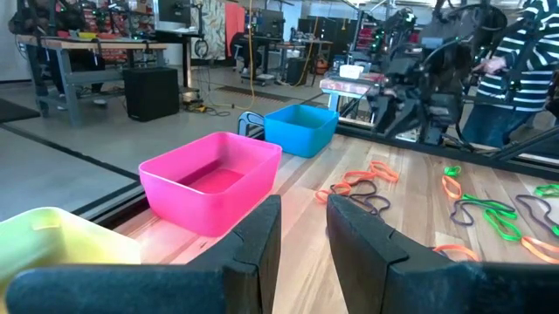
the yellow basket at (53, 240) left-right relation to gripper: Left
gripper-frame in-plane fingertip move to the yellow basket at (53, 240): Left 21.6 cm, down 10.0 cm
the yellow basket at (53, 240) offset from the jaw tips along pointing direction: 11.6 cm
